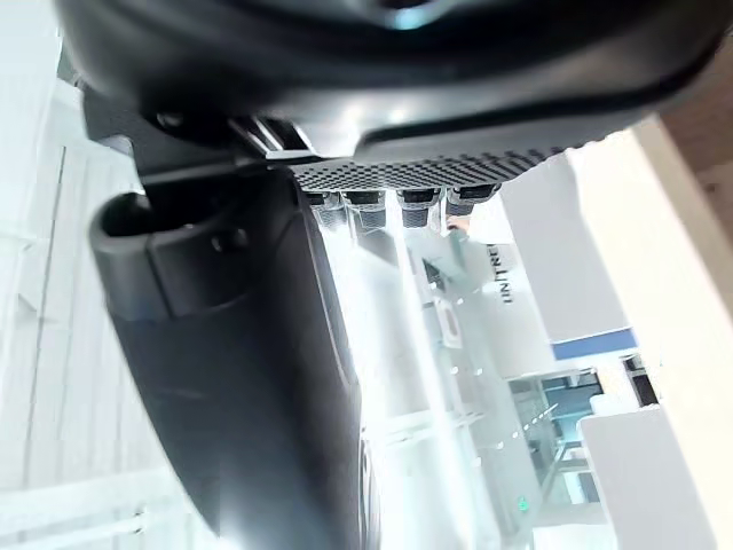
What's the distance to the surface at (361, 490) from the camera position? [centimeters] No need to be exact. 8 cm.
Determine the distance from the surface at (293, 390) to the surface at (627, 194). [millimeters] 315 mm.
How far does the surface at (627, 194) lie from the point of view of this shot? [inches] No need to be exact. 11 in.
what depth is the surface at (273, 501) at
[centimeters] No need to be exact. 6 cm.
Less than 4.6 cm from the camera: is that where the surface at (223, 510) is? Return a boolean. False
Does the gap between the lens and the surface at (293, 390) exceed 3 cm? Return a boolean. True
